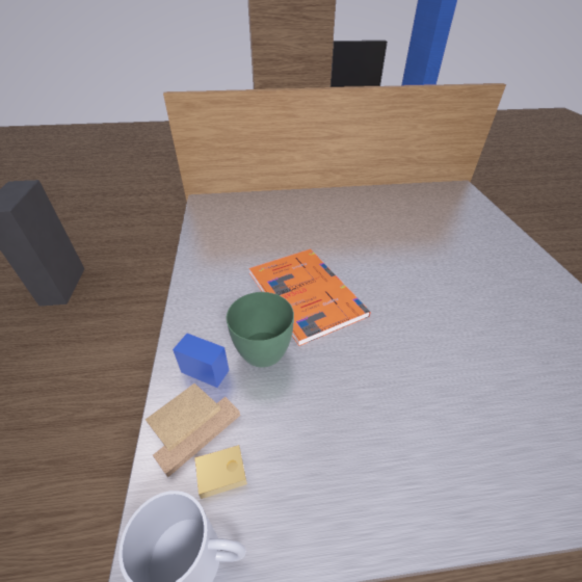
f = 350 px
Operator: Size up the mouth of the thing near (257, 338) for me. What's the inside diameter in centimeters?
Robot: 11.3cm
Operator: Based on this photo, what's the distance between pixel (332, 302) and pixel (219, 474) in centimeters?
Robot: 38.8cm
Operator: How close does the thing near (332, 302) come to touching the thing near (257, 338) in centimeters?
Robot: 1.6cm
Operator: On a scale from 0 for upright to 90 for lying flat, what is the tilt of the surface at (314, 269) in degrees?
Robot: 90 deg
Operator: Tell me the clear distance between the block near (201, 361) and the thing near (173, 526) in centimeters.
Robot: 19.4cm
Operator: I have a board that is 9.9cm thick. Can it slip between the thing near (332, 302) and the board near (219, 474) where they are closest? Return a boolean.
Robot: True
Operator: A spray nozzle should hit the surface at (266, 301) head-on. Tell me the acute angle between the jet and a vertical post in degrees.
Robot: 86 deg
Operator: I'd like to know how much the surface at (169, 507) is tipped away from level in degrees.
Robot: 90 deg
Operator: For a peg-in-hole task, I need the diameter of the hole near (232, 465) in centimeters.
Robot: 1.6cm
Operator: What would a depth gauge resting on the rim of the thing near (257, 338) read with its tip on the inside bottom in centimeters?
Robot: 9.3cm
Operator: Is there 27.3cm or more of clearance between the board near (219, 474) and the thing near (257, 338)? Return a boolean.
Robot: False
